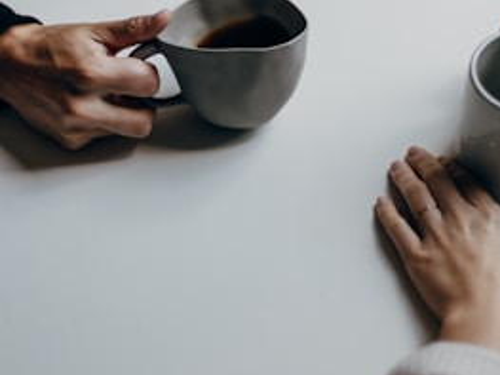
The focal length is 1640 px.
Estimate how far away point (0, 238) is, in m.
1.085
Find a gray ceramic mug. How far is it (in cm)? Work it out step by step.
Location: (232, 56)
Edges: (134, 56), (305, 42)
Size in pixels = √((305 − 134)² + (56 − 42)²) = 172 px
Actual size ≈ 11.5 cm
Distance = focal length × actual size ÷ size in pixels = 1640 × 11.5 ÷ 172 = 109.7 cm
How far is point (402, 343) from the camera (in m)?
0.994
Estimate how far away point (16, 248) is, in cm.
107.7
